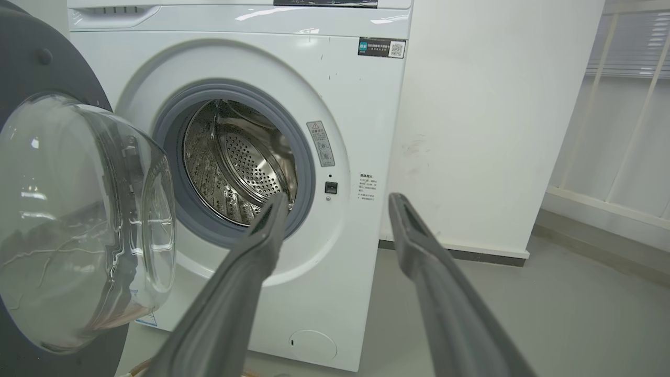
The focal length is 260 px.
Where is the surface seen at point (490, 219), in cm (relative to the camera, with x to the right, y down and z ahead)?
(63.8, 13.2, 103.1)

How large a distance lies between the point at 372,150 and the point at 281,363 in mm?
579

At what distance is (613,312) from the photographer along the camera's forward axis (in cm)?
84.1

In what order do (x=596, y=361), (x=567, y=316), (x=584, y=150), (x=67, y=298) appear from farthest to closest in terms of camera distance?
(x=584, y=150), (x=567, y=316), (x=596, y=361), (x=67, y=298)

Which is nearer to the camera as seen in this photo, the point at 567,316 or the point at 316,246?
the point at 316,246

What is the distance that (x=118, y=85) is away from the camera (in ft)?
1.50

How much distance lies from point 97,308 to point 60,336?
3.4 cm

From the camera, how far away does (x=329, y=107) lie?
410 mm

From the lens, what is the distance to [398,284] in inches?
37.29

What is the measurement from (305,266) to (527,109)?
3.044 feet

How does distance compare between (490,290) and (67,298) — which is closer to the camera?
(67,298)

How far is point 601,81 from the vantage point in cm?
94.9

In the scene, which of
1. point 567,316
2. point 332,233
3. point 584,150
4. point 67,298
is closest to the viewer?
point 67,298

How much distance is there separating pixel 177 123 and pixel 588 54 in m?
1.22

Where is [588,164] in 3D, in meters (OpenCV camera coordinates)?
(1.100, -0.094, 1.065)

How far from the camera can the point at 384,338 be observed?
733 millimetres

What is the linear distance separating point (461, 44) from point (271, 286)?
93.3cm

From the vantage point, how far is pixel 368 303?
1.743 ft

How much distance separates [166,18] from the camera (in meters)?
0.41

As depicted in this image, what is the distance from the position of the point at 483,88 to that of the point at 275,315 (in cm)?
95.7

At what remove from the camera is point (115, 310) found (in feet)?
0.86

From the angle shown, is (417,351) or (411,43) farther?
(411,43)

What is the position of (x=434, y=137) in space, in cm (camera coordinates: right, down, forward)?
(38.3, -18.3, 96.1)
